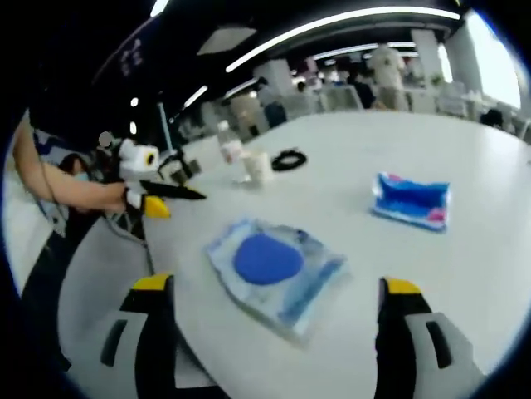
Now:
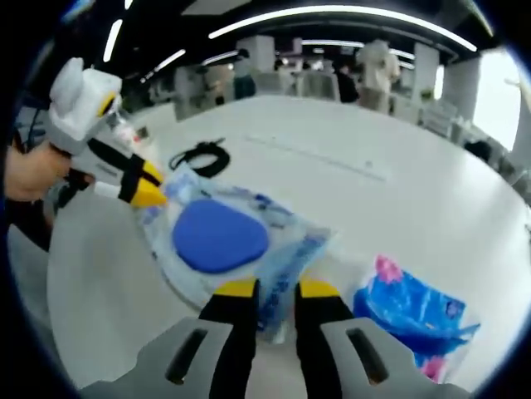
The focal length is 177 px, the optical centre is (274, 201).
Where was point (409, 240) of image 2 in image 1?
[412, 172]
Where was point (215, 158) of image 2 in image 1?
[295, 159]
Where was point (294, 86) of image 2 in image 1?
[320, 102]
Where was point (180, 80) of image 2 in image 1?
[207, 115]
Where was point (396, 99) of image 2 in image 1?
[410, 92]
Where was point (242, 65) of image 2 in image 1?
[264, 92]
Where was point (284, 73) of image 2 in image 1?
[308, 93]
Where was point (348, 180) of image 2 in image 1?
[375, 155]
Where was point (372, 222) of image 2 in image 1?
[390, 169]
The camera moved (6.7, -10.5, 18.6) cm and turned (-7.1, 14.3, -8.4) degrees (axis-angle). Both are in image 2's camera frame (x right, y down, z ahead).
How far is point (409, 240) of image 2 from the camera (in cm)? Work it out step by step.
In image 1: (412, 172)
Lens distortion: too large to triangulate
Estimated depth ~ 15.1 cm
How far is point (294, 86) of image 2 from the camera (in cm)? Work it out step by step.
In image 1: (320, 102)
Lens distortion: too large to triangulate
Estimated depth ~ 265.3 cm
